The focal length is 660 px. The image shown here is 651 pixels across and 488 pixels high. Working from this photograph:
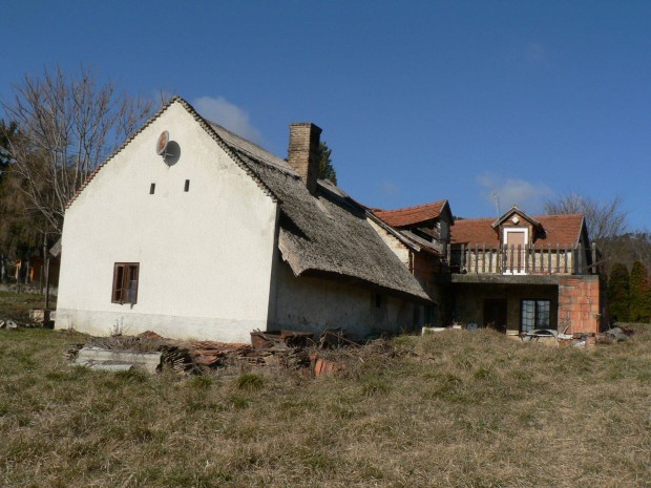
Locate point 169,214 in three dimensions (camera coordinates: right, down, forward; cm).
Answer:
(-402, -76, 1692)

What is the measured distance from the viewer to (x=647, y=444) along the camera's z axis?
8219 millimetres

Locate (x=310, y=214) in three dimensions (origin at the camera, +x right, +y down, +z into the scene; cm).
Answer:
(-43, -82, 1834)

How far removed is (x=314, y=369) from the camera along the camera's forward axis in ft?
40.4

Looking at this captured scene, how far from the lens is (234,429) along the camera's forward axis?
849 cm

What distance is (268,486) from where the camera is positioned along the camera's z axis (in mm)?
6898

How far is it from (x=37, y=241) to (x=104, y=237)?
21.5 m

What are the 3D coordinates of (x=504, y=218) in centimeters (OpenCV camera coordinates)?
(666, -94, 2445)

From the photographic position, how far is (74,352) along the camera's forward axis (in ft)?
41.8

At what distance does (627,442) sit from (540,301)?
17.0 meters

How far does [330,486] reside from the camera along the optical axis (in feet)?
22.7

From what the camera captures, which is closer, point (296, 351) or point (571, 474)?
point (571, 474)

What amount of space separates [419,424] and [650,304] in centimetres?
2800

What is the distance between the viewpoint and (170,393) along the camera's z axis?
1026 cm

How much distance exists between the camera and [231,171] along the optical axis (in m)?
16.1

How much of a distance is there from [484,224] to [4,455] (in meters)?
22.5

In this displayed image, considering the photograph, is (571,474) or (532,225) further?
(532,225)

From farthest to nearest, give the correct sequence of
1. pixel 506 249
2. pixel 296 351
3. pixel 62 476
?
pixel 506 249 → pixel 296 351 → pixel 62 476

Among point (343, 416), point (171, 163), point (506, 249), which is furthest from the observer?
point (506, 249)

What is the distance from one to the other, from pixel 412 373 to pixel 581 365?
376 centimetres

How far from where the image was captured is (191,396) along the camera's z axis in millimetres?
9852

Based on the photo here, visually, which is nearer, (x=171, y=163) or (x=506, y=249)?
(x=171, y=163)

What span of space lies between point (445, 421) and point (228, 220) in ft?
27.8
